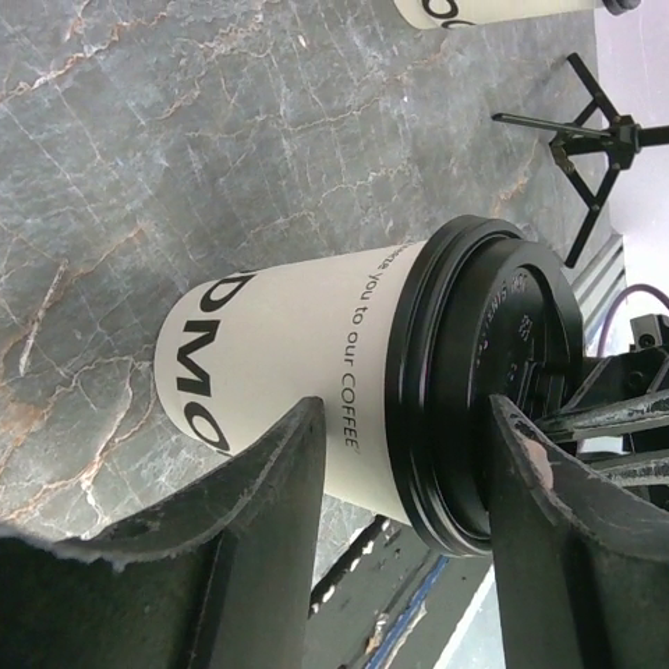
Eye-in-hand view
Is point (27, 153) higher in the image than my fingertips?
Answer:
yes
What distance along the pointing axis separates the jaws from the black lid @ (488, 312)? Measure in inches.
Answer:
0.6 in
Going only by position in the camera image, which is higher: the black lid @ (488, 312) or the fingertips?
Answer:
the black lid @ (488, 312)
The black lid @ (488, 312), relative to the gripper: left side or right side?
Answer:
right
